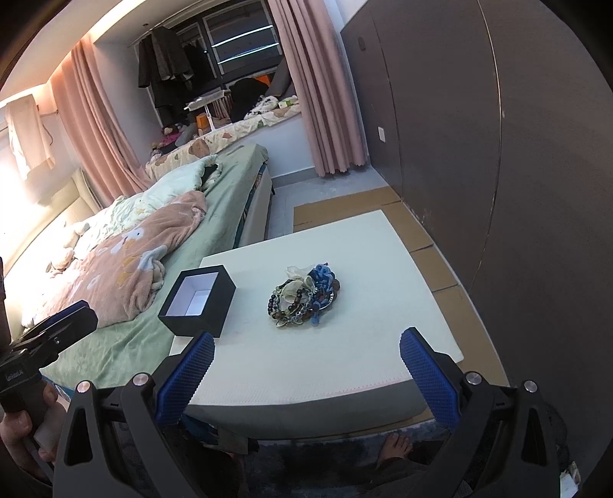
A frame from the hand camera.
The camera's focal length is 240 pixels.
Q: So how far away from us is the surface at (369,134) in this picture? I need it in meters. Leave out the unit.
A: 1.57
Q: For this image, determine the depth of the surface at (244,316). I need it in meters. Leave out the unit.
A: 0.38
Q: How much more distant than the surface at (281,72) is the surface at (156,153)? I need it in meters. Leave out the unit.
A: 0.32
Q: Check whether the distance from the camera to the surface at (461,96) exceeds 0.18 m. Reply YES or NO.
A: YES
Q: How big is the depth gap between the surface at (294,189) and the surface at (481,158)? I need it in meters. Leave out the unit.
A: 1.38
